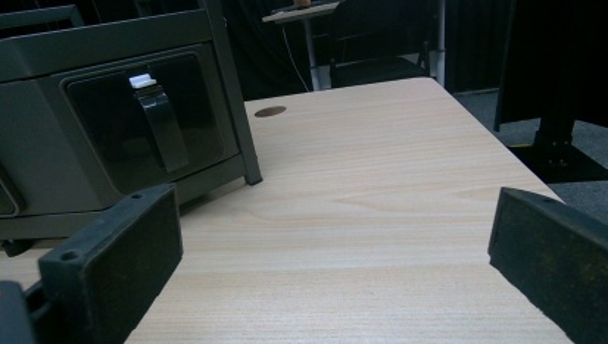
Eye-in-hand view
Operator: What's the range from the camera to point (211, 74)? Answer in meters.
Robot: approximately 0.30 m
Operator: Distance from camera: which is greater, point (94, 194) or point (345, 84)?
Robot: point (345, 84)
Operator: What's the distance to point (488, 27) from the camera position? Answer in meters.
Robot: approximately 2.08 m
